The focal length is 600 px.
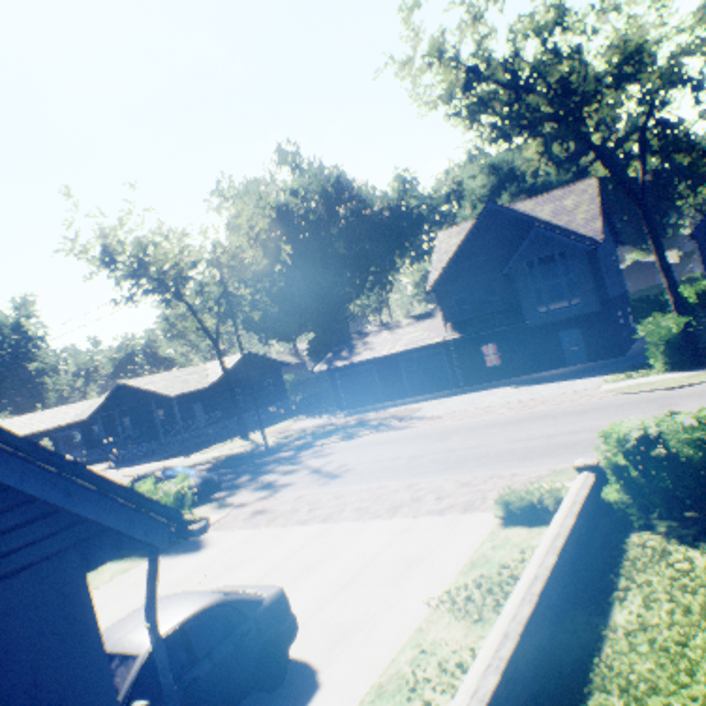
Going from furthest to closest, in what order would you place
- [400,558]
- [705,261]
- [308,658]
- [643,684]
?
[705,261]
[400,558]
[308,658]
[643,684]

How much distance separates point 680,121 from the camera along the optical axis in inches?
1184

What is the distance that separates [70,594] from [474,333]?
119 ft

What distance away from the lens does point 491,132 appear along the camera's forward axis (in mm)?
25327

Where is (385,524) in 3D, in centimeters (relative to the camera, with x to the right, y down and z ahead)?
(78, 432, 1522)

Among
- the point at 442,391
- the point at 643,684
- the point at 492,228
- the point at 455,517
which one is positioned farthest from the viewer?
the point at 442,391

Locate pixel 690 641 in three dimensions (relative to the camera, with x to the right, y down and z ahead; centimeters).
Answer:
(406, 350, 763)

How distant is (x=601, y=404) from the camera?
2372 centimetres

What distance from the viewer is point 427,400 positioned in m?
39.2

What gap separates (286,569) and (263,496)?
8.67m

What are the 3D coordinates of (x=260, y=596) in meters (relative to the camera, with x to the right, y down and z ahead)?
(-1.44, 3.72, 9.09)

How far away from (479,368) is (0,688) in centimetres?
3819

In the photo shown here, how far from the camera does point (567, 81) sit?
2538 centimetres

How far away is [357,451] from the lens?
26.7 meters

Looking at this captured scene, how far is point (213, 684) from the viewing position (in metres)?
7.69

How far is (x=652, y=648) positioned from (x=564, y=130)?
71.2 ft

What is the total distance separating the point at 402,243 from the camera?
7349 centimetres

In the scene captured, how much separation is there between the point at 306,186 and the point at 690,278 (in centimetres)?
5123

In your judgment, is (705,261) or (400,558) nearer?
(400,558)

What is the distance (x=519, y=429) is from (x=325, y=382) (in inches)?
1879

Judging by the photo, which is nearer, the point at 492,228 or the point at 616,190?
the point at 492,228

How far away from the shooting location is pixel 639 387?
24826mm
